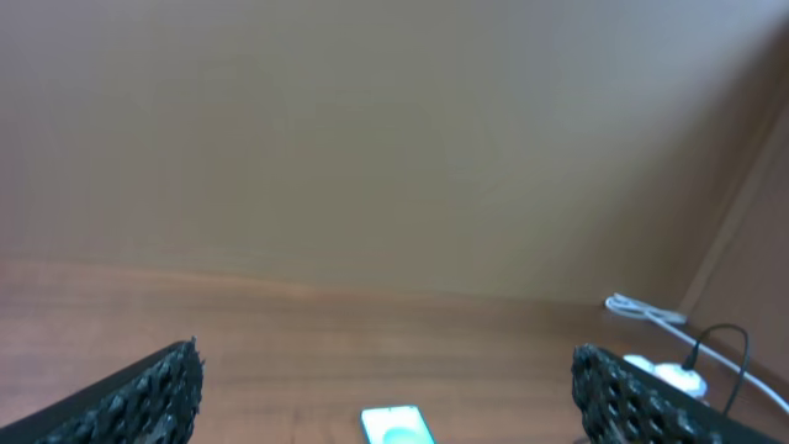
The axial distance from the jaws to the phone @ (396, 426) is 0.209 m.
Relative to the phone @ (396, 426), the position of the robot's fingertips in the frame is higher.
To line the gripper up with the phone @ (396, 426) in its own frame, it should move 0.001 m to the right and 0.301 m down.
